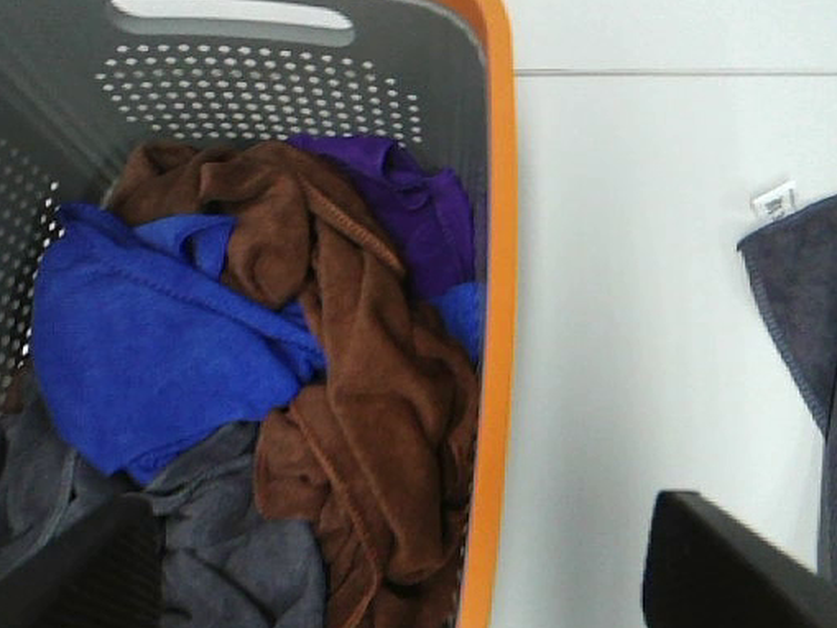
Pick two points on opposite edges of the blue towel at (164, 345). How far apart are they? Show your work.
Actual size ≈ 13.9 cm
Edges: (84, 203), (213, 430)
Size in pixels = √((213 - 84)² + (430 - 203)²) = 261 px
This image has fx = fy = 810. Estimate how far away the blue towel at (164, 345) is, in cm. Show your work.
Depth = focal length · actual size / size in pixels = 810 · 13.9 / 261 = 43.1 cm
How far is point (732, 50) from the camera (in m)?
0.506
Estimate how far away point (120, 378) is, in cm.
40.6
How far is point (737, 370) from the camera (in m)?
0.455
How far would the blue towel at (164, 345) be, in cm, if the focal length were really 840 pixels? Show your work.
Depth = focal length · actual size / size in pixels = 840 · 13.9 / 261 = 44.7 cm
